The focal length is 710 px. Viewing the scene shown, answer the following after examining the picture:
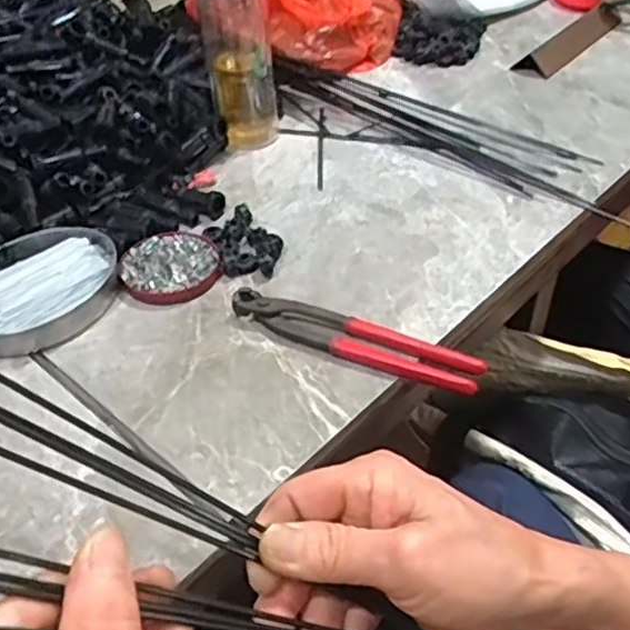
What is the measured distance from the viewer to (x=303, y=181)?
27.84 inches

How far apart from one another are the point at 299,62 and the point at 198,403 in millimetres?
476

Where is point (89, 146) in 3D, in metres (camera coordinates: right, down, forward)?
(-0.210, -0.158, 0.693)

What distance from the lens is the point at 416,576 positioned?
0.859ft

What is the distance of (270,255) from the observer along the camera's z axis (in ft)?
2.007

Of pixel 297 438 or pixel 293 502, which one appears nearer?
pixel 293 502

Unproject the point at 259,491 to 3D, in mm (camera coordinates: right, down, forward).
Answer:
(-35, 114, 459)

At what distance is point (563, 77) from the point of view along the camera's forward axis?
83.9 cm

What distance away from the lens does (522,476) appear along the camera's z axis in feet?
2.156

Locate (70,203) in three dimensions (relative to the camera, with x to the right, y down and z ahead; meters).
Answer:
(-0.218, -0.099, 0.662)

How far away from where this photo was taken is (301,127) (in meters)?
0.780

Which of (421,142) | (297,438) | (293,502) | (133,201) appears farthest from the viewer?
(421,142)

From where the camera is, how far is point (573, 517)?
61.7 centimetres

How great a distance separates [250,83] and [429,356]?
373mm

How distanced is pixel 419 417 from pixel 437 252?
200 mm

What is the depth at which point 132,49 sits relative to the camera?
0.827 metres

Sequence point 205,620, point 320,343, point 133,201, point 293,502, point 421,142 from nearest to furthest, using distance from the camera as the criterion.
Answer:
point 205,620, point 293,502, point 320,343, point 133,201, point 421,142

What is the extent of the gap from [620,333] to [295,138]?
0.439 meters

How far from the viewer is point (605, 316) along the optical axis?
82.7 centimetres

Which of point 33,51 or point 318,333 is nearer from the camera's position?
point 318,333

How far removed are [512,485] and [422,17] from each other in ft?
2.038

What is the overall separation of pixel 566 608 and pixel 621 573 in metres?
0.034

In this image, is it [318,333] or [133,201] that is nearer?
[318,333]
